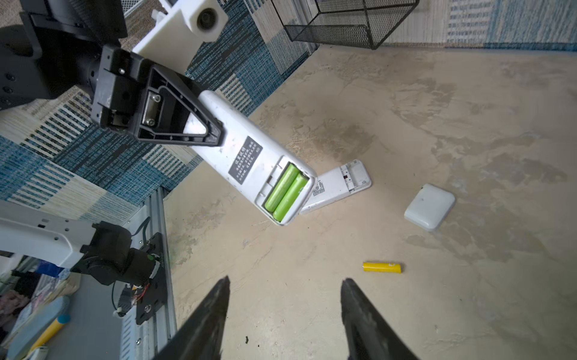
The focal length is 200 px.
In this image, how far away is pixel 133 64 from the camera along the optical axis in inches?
6.66

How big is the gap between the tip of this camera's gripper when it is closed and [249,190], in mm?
96

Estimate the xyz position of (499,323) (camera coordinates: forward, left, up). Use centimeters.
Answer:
(18.7, -19.8, -12.7)

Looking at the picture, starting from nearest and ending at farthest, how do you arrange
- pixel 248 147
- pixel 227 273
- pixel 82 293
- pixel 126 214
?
pixel 248 147 → pixel 227 273 → pixel 82 293 → pixel 126 214

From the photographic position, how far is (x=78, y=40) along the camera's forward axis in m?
0.212

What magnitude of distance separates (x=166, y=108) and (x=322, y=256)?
261 millimetres

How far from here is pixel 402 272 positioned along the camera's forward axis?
9.58 inches

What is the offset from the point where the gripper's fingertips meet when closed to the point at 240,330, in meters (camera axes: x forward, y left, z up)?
(0.206, 0.065, -0.162)

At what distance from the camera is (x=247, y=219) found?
16.42 inches

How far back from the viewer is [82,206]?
2.032ft

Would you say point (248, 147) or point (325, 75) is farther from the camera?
point (325, 75)

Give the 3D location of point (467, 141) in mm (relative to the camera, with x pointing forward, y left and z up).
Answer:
(288, -259, 48)

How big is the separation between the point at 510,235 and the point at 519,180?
0.067m

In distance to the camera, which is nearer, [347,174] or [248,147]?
[248,147]

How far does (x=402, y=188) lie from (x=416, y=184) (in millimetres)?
19

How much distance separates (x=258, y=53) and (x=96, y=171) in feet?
1.983

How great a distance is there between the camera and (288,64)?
75.3 centimetres

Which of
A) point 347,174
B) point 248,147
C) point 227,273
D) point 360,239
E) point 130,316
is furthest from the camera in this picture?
point 130,316

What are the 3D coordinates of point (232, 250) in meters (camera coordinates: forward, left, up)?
(0.392, 0.102, -0.133)

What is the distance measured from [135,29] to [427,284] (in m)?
0.760

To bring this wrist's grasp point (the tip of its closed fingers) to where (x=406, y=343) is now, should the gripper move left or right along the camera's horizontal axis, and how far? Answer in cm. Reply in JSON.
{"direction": "right", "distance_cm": 12.7}

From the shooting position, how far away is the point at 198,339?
0.208 feet

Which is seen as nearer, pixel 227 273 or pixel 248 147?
pixel 248 147

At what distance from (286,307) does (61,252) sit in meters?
0.369

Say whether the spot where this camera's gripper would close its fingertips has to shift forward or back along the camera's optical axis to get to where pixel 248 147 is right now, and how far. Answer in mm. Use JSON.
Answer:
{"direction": "forward", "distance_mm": 78}

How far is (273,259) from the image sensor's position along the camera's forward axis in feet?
1.108

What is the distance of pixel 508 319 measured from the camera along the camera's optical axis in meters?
0.186
